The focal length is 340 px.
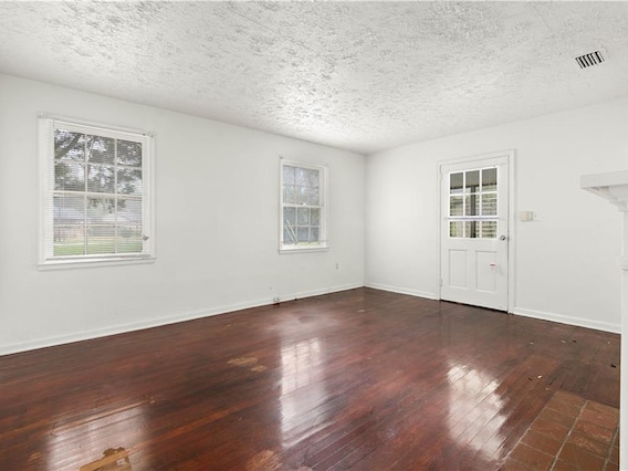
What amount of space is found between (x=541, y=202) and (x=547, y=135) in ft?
2.81

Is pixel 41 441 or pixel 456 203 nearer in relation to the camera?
pixel 41 441

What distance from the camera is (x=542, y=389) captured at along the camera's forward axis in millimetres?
2511

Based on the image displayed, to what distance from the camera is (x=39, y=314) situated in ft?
10.8

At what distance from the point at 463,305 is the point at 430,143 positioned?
8.66 ft

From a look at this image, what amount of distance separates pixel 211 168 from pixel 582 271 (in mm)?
4805

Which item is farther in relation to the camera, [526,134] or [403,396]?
[526,134]

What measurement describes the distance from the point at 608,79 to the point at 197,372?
470cm

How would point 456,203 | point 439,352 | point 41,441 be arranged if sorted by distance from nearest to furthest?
1. point 41,441
2. point 439,352
3. point 456,203

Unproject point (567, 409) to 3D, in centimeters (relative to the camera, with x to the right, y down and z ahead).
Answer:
(167, 115, 225)

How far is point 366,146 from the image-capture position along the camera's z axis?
595 cm

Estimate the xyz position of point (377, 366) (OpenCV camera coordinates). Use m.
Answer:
(0.54, 1.12, 2.89)

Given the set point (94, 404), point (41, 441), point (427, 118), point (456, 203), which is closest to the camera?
point (41, 441)

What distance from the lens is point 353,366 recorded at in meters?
2.89

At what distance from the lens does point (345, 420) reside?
6.82ft

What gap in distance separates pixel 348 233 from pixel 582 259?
3.44m

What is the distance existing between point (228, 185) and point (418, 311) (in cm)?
320

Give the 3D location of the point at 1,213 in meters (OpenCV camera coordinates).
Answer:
(-2.93, -0.20, 3.10)

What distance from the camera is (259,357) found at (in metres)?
3.06

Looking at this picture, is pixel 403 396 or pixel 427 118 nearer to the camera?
pixel 403 396

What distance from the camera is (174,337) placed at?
359 centimetres

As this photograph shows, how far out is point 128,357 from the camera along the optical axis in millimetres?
3038

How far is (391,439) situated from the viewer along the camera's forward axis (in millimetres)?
1905
